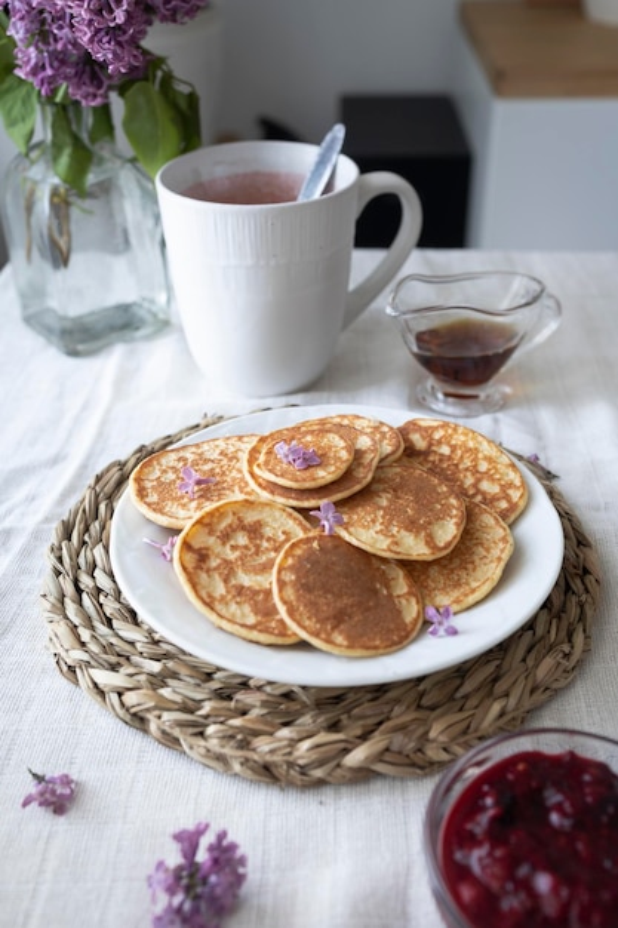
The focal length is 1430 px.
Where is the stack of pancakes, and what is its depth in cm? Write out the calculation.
Position in the image: (349, 559)
Opposite edges: (147, 518), (520, 512)
Size in pixels = sqrt((520 - 147)^2 + (518 - 512)^2) = 373 px
Physical size: about 18.4 cm
Depth = focal length * physical size / size in pixels = 1430 * 18.4 / 373 = 70.5 cm
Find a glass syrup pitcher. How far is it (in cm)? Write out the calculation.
Position in the image: (470, 332)
Opposite edges: (418, 362), (546, 289)
Size in pixels = sqrt((546 - 418)^2 + (362 - 289)^2) = 147 px
Physical size: about 9.3 cm
Depth = focal length * physical size / size in pixels = 1430 * 9.3 / 147 = 90.5 cm
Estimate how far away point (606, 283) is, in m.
1.088
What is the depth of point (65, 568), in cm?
73.8
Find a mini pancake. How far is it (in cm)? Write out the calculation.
Position in the image: (346, 598)
Opposite edges: (274, 565), (417, 632)
Size in pixels = sqrt((417 - 274)^2 + (632 - 565)^2) = 158 px
Physical size: about 7.3 cm
Depth = focal length * physical size / size in pixels = 1430 * 7.3 / 158 = 66.1 cm
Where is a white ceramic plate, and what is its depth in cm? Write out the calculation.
Position in the image: (306, 658)
Opposite edges: (119, 583), (550, 587)
Size in pixels = sqrt((550 - 119)^2 + (587 - 583)^2) = 431 px
Physical size: about 20.2 cm
Depth = focal length * physical size / size in pixels = 1430 * 20.2 / 431 = 67.0 cm
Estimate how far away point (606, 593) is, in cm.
74.1
